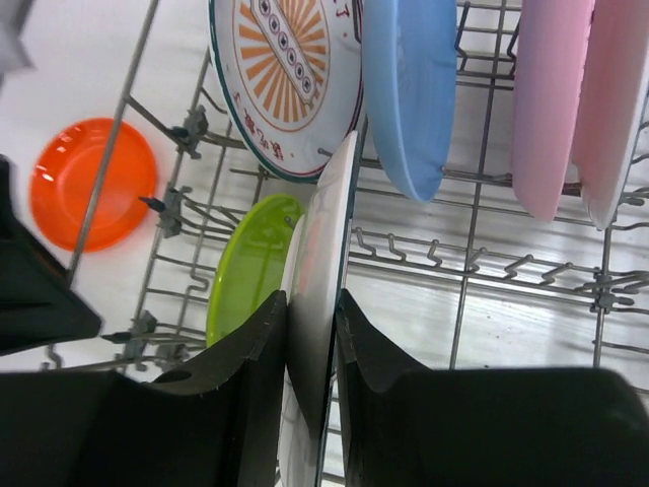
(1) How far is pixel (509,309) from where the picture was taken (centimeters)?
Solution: I'd estimate 36.0 cm.
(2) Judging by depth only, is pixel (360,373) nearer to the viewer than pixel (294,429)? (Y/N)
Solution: Y
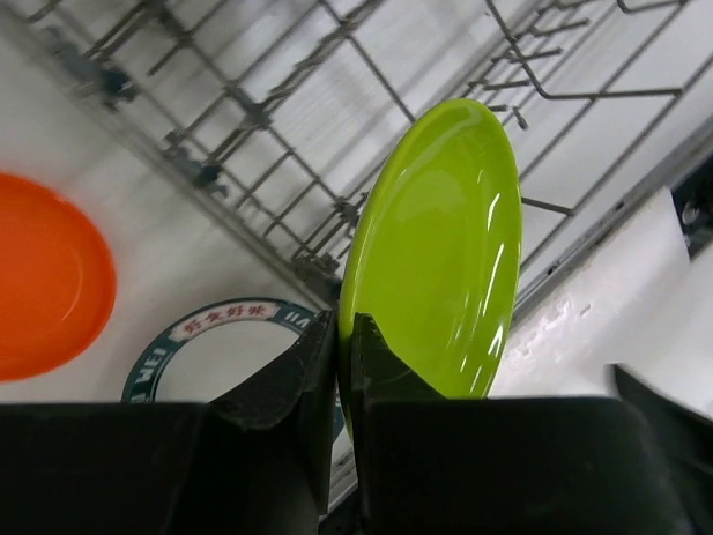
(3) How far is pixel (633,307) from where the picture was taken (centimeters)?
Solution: I'd estimate 57.8 cm.
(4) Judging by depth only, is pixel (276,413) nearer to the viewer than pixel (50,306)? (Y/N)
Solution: Y
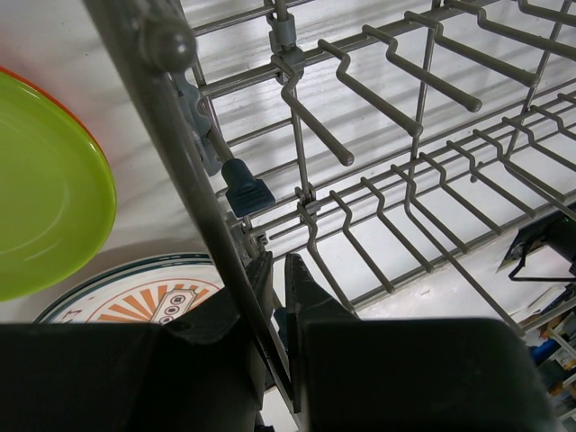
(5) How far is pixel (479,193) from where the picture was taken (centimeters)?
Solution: I'd estimate 42.5 cm.
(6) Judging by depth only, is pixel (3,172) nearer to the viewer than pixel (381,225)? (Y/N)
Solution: Y
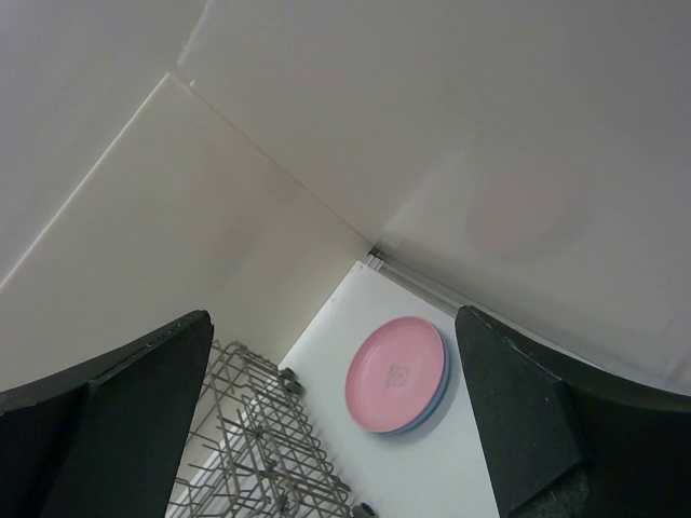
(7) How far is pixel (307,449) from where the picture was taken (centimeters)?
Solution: I'd estimate 74.8 cm.
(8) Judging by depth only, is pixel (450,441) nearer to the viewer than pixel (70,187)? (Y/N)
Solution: Y
